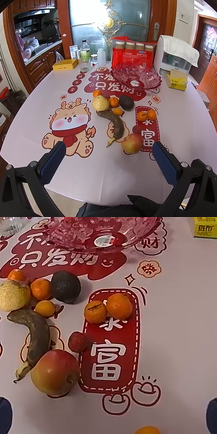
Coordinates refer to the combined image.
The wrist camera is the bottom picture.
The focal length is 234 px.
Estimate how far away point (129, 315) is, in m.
0.389
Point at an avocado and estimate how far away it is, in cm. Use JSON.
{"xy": [65, 286], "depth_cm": 40.2}
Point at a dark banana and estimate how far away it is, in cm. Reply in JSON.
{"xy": [35, 337], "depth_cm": 36.9}
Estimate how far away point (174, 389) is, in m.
0.319
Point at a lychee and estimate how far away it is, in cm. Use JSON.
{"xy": [78, 342], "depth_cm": 35.8}
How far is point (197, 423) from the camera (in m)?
0.285
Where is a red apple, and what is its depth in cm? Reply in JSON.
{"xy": [55, 372], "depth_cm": 29.8}
